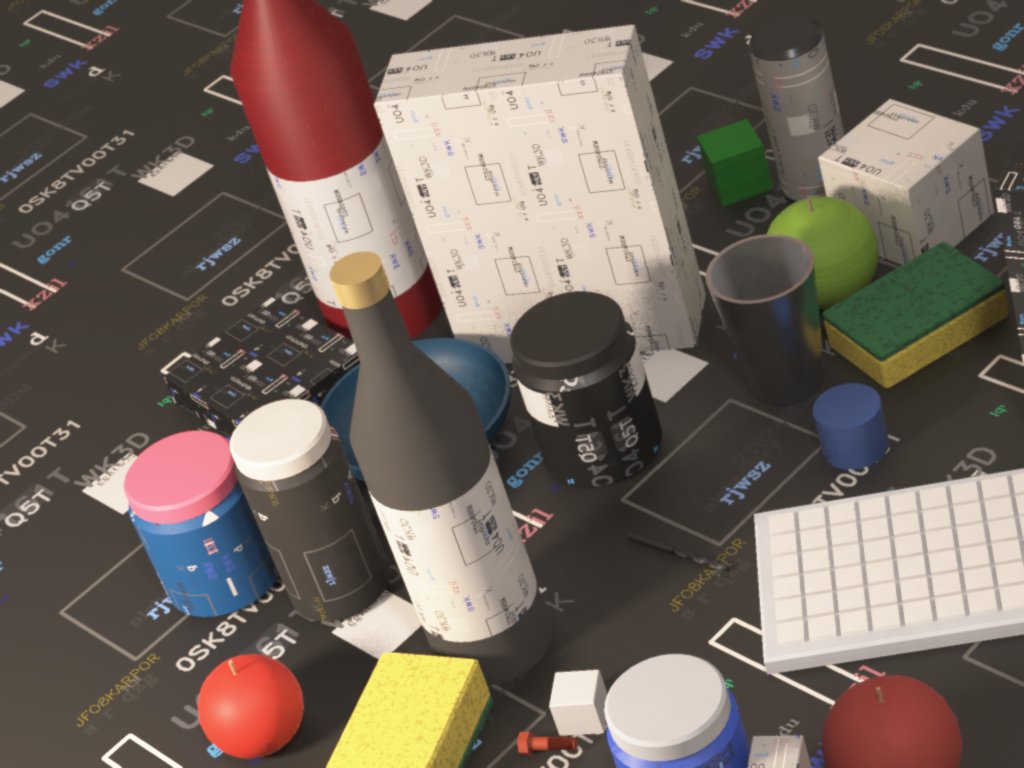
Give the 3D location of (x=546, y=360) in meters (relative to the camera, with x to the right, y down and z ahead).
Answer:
(0.022, -0.015, 1.613)

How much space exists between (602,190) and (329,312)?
0.870ft

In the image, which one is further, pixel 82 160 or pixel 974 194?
pixel 82 160

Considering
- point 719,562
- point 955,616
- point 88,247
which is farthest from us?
point 88,247

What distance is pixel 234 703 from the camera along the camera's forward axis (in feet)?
5.009

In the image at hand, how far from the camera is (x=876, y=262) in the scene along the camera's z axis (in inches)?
68.24

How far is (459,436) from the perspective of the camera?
1.452 m

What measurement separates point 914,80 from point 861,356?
1.128 feet

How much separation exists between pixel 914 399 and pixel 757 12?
20.51 inches

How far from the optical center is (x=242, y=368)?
183.2 cm

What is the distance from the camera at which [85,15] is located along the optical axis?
7.767ft

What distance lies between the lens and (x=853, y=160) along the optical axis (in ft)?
5.756

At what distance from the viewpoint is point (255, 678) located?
5.032 feet

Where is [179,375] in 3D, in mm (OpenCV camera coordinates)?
(-242, -6, 1845)

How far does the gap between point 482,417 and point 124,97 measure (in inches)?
25.16

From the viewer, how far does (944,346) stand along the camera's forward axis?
1.682 m

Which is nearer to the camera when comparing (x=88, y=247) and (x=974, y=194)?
(x=974, y=194)

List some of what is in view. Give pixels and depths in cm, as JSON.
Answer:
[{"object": "cylinder", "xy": [851, 426], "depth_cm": 160.4}, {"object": "bottle", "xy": [438, 489], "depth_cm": 146.0}]
